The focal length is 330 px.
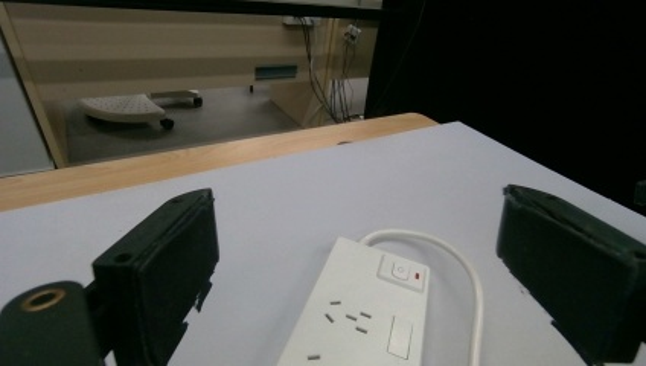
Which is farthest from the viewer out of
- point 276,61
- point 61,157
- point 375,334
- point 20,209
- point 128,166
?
point 276,61

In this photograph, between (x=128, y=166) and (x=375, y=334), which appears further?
(x=128, y=166)

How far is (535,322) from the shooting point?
27.9cm

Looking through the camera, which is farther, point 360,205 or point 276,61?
point 276,61

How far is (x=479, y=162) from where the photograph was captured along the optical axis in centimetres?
51.4

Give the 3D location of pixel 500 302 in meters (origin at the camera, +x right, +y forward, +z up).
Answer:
(0.157, 0.292, -0.106)

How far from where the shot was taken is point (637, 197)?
33.2 cm

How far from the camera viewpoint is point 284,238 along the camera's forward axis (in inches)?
12.70

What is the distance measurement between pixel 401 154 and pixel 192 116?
158.4 cm

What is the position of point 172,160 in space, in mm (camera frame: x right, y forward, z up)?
(-199, 436, 30)

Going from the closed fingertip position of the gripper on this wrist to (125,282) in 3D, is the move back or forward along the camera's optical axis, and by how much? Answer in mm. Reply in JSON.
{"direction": "back", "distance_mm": 55}

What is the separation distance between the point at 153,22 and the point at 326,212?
1154 millimetres

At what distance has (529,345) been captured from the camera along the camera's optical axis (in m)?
0.260

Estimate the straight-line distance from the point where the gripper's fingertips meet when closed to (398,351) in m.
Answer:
0.152

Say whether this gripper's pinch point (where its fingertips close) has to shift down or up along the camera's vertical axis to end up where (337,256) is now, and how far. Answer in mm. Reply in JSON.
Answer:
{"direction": "down", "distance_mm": 54}

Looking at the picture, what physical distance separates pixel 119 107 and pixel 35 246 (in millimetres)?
1511

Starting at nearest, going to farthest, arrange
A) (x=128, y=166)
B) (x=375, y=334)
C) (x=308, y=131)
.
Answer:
(x=375, y=334) < (x=128, y=166) < (x=308, y=131)

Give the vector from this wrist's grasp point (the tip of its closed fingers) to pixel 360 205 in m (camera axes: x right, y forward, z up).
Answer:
(0.033, 0.270, -0.018)

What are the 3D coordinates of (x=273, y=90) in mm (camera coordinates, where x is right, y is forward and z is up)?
(-318, 2110, 591)

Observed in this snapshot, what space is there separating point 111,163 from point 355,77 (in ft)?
4.883

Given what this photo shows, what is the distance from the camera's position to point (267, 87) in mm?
2329

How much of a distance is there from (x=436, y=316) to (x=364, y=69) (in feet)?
5.341

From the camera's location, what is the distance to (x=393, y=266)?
276mm

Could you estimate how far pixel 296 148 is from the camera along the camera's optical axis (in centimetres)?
50.5

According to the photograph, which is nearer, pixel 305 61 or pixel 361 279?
pixel 361 279

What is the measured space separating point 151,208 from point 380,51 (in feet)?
4.277

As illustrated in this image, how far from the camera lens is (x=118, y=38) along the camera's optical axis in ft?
3.699
